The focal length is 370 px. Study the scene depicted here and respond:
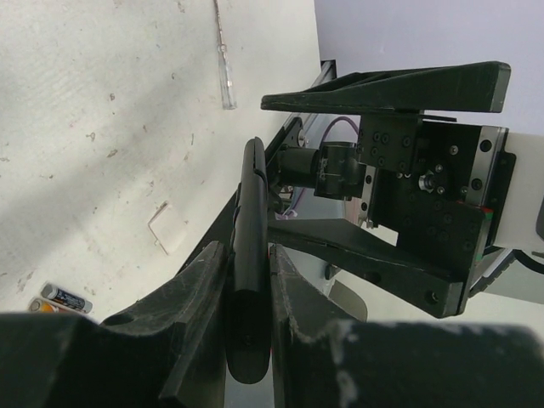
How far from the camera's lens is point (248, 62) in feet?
1.547

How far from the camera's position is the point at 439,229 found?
0.687ft

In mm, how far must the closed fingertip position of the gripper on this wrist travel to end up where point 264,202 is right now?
27

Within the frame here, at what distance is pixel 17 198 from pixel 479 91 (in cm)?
27.3

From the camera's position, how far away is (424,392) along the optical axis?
0.097 feet

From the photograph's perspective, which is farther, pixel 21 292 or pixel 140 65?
pixel 140 65

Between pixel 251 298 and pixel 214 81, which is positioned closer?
pixel 251 298

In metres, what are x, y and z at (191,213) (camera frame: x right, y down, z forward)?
(-0.090, 0.011, 0.407)

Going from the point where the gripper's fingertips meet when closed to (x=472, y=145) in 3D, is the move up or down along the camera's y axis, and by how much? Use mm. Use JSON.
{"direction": "up", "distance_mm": 50}

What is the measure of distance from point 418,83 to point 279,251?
0.393 ft

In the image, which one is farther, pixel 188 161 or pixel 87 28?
pixel 188 161

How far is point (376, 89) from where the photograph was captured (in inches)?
7.72

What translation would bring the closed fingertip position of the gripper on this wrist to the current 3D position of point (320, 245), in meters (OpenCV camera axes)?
(0.039, 0.006, 0.071)

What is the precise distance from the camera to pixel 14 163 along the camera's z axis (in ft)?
0.751

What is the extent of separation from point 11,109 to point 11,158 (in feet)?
0.100

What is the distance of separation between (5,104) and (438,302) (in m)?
0.276

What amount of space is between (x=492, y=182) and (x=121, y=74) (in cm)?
27.4

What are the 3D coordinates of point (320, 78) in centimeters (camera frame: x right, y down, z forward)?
(9.5, -24.4, 72.2)

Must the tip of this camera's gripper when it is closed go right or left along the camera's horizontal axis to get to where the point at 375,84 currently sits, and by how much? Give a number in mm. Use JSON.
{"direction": "right", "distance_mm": 64}

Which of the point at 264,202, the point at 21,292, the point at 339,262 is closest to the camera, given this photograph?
the point at 264,202

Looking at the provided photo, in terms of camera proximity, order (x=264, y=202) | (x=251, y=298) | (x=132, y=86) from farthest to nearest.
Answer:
1. (x=132, y=86)
2. (x=264, y=202)
3. (x=251, y=298)

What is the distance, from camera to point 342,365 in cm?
3.1

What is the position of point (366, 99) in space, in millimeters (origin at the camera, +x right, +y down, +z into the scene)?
(50, -55, 197)

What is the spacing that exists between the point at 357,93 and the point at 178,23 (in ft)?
0.750

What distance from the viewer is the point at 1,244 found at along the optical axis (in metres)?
0.227

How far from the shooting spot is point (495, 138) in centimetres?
18.6

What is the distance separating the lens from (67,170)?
26.3cm
